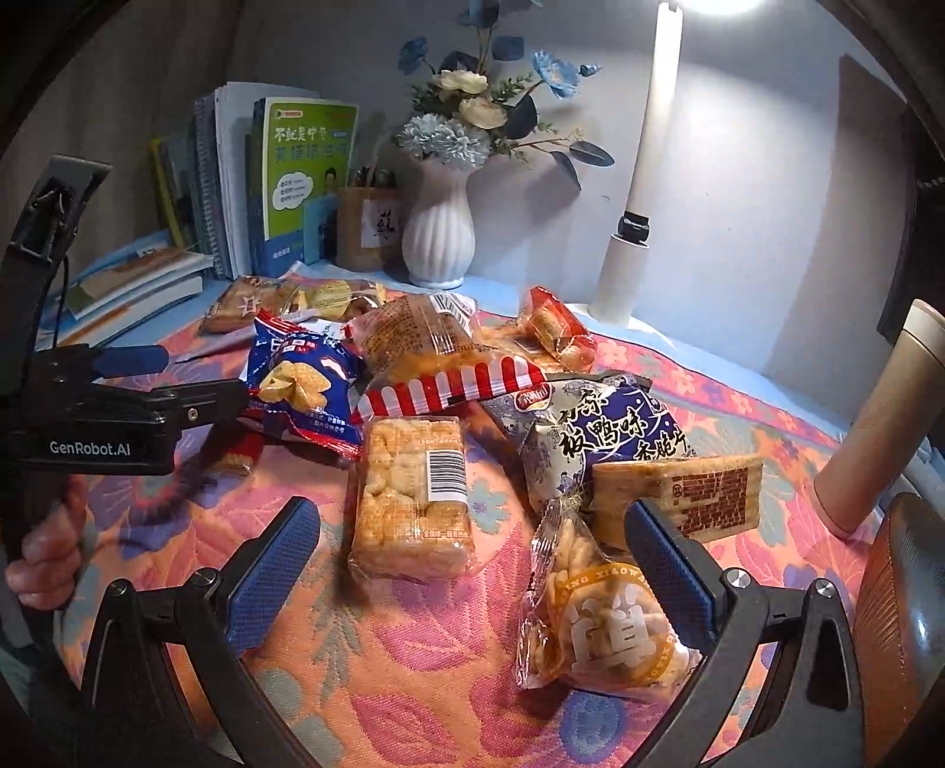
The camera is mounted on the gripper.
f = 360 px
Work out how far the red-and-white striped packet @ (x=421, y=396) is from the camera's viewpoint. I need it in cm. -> about 19.9 cm
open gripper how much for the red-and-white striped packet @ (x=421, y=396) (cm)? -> about 2.1 cm
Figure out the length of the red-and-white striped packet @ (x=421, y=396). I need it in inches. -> about 4.3 in
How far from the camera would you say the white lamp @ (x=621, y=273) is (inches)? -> about 14.0 in
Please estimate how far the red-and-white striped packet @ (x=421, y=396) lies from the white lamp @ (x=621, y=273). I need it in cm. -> about 28.0 cm
